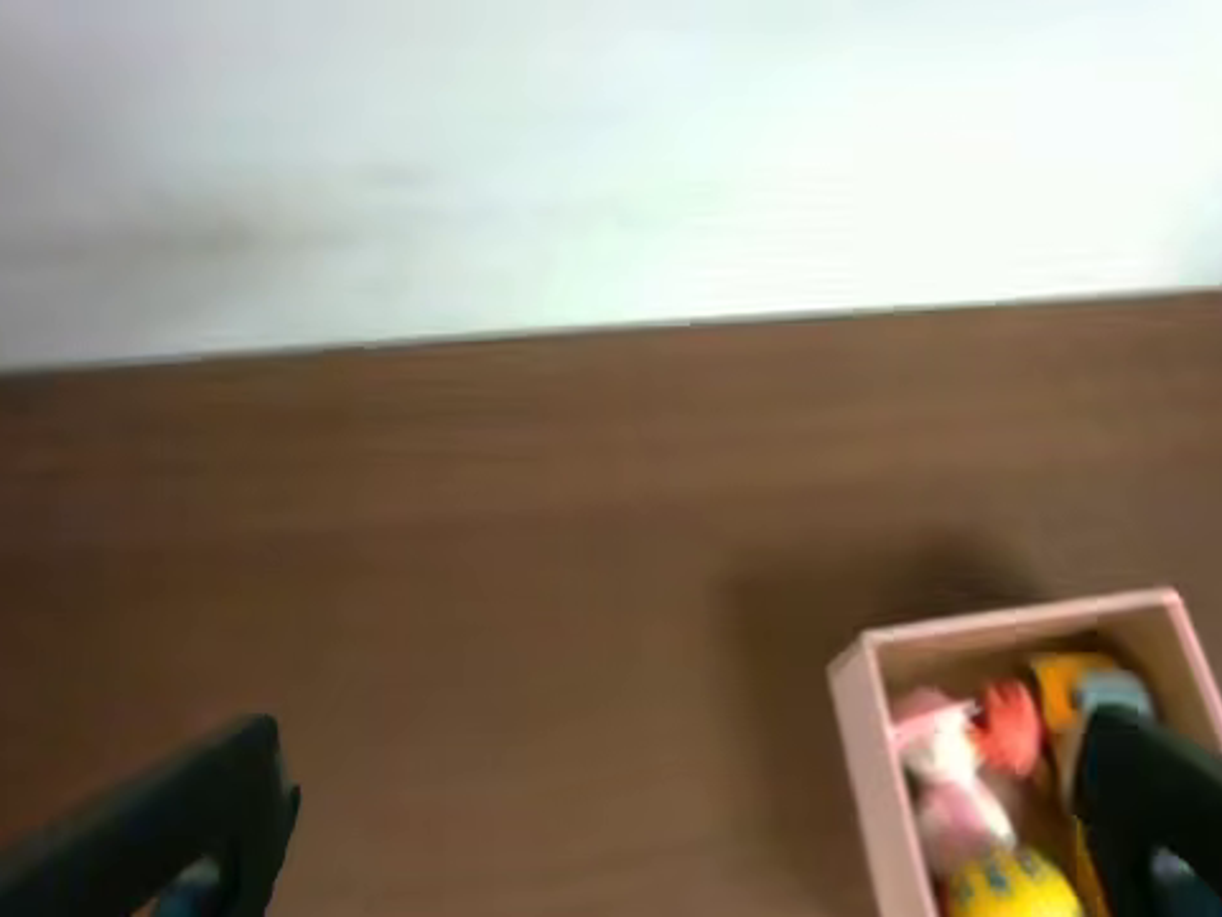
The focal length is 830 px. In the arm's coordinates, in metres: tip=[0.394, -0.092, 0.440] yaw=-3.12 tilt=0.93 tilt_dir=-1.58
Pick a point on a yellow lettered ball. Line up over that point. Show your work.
Yellow lettered ball: pixel (1009, 882)
Where the gripper would land: (658, 856)
Offset right in the picture ≈ 0.177 m
Offset up in the picture ≈ -0.013 m
Picture right, in the arm's axes = (cos(yaw), sin(yaw)) = (cos(-3.12), sin(-3.12)) = (-1.000, -0.022)
Picture up, in the arm's axes = (-sin(yaw), cos(yaw)) = (0.022, -1.000)
Move = offset right * picture right + offset up * picture up = 0.177 * (-1.000, -0.022) + (-0.013) * (0.022, -1.000) = (-0.177, 0.009) m
New position = tip + move = (0.394, -0.092) + (-0.177, 0.009) = (0.217, -0.083) m
Length of the move = sqrt((-0.177)^2 + 0.009^2) = 0.177 m
Lined up to begin with (within 0.02 m)? 0.177 >= 0.02, so no
